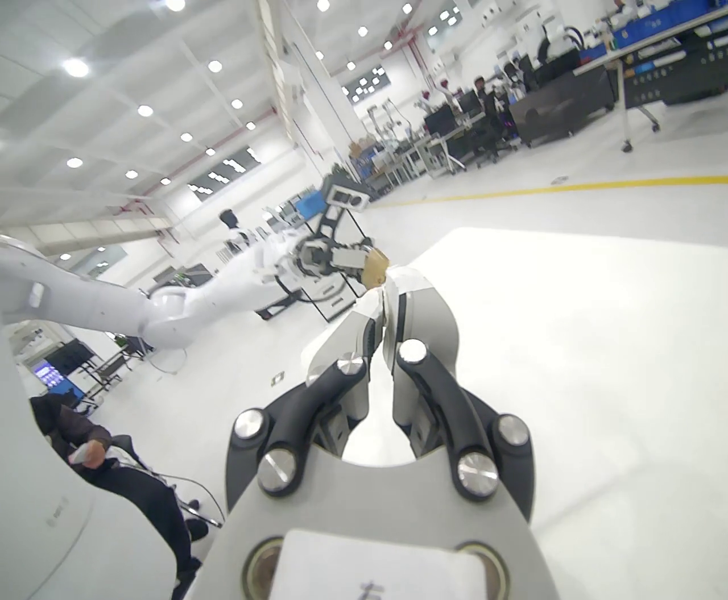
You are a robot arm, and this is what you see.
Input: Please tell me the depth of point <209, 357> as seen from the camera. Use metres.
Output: Roughly 3.77 metres from the viewpoint.
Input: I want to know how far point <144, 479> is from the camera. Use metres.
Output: Estimated at 0.93 metres.
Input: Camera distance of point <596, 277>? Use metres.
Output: Maybe 0.38 metres.
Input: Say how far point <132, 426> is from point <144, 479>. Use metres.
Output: Estimated: 3.02 metres.
